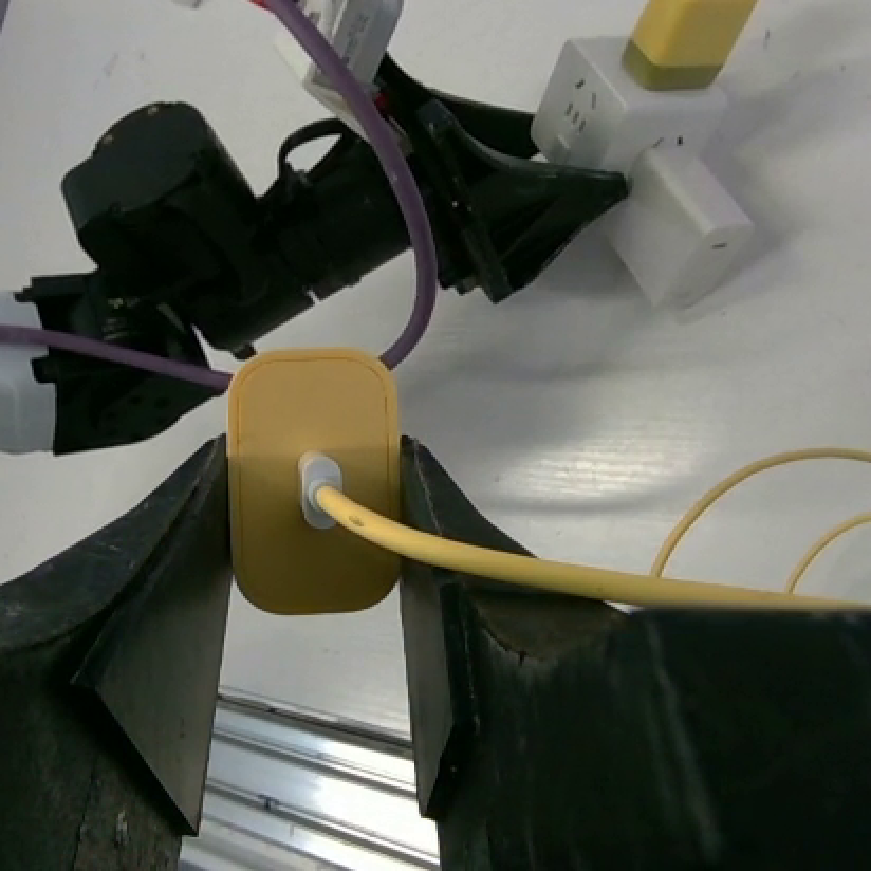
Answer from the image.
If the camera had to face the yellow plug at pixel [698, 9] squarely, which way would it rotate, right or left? right
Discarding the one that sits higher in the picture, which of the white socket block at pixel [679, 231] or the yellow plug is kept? the white socket block
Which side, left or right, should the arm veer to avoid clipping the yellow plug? left
